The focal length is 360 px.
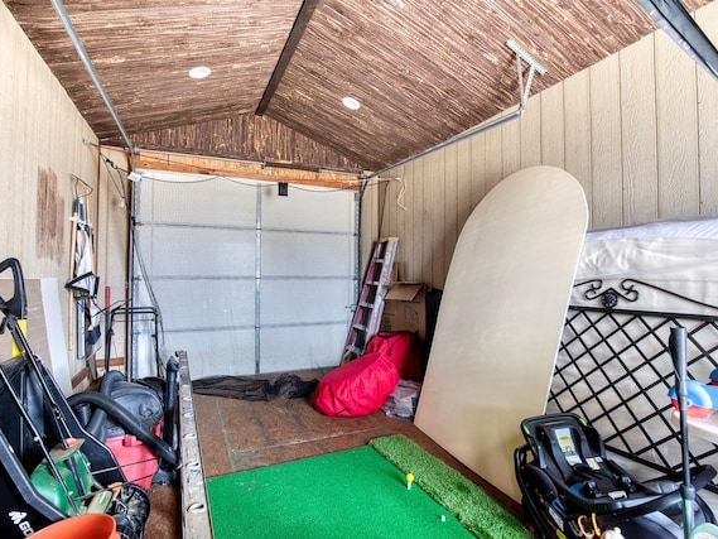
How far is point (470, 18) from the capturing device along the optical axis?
2296mm

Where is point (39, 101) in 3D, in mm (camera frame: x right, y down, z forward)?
(-2007, -1055, 2240)

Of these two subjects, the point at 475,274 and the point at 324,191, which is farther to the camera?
the point at 324,191

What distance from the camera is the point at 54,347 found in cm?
233

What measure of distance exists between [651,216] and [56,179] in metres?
3.91

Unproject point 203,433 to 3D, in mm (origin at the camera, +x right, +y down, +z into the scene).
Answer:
(-1258, 1329, 2904)

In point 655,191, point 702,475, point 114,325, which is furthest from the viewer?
point 114,325

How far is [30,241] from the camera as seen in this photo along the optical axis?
2.14m

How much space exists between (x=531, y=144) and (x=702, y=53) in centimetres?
199

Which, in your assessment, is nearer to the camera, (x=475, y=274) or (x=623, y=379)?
(x=623, y=379)

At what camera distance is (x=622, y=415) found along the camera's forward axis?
1.88m

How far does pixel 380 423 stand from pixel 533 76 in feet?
9.81

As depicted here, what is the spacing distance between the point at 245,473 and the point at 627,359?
234 centimetres

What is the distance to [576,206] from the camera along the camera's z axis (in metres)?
2.15

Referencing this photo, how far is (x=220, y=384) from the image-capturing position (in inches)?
162

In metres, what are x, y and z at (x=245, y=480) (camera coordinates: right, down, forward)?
(-0.71, 1.32, 2.25)

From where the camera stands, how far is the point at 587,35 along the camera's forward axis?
89.5 inches

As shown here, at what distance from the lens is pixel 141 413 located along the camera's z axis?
85.8 inches

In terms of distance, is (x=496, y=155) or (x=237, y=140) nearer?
(x=496, y=155)

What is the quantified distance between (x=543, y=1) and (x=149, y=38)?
8.24 ft

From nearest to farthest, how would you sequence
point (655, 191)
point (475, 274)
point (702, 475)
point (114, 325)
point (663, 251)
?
point (702, 475) → point (663, 251) → point (655, 191) → point (475, 274) → point (114, 325)

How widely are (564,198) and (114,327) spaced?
4.47m

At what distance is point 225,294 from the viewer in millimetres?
4417
